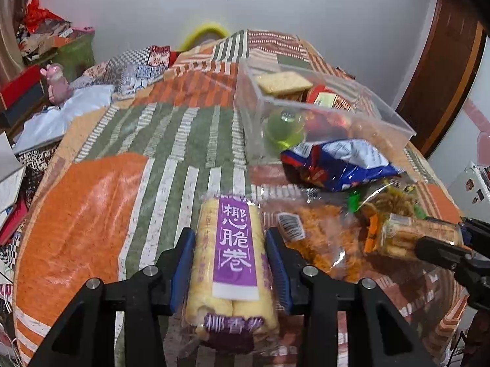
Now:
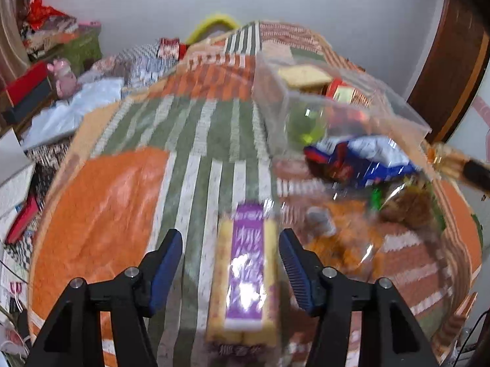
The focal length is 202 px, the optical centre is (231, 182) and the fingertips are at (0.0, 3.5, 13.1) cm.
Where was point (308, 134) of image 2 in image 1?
[284, 138]
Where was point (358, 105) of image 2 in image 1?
[339, 110]
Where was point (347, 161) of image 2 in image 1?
[322, 163]
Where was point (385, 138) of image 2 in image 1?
[363, 141]
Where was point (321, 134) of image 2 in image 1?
[300, 139]
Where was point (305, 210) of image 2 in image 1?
[276, 215]
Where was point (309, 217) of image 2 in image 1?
[280, 222]
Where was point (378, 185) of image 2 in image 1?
[356, 188]
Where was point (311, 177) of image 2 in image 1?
[287, 181]
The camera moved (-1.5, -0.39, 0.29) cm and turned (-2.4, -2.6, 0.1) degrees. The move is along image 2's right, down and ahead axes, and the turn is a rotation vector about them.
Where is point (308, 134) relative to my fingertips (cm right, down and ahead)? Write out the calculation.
In image 1: (284, 138)
Lens distortion: too large to triangulate
Depth: about 19.8 cm
Right of the camera: about 8.0 cm
Down from the camera: about -5.1 cm
From the fingertips = (right, down, depth) - fingertips = (8.0, -5.1, 19.8) - (0.0, 3.5, 13.1) = (8.0, -8.6, 6.7) cm
Would closing now pinch that exact spot? no
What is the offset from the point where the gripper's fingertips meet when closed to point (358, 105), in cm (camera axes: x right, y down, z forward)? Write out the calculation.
In image 1: (339, 110)
Lens distortion: too large to triangulate
Depth: about 23.7 cm
Right of the camera: about 18.6 cm
Down from the camera: about -11.3 cm
From the fingertips = (right, down, depth) - fingertips = (18.6, -11.3, 23.7) - (0.0, 3.5, 13.1) = (18.6, -14.8, 10.6) cm
Would closing now pinch that exact spot? no
